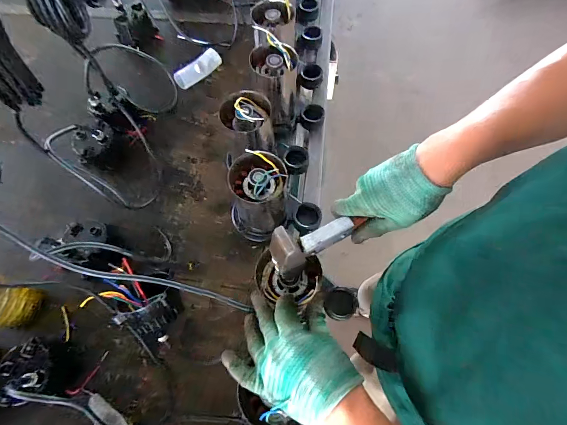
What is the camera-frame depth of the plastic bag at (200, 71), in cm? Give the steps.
Opposite edges: (177, 85), (219, 54)
Real size across the view ≈ 13.0 cm
Size in pixels = √((219 - 177)² + (85 - 54)²) = 52 px
Focal length ≈ 320 px
Depth = focal length × real size / size in pixels = 320 × 13.0 / 52 = 80.0 cm
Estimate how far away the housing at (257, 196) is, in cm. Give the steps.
Opposite edges: (257, 150), (257, 242)
Real size across the view ≈ 16.2 cm
Size in pixels = 242 - 150 = 92 px
Depth = focal length × real size / size in pixels = 320 × 16.2 / 92 = 56.3 cm
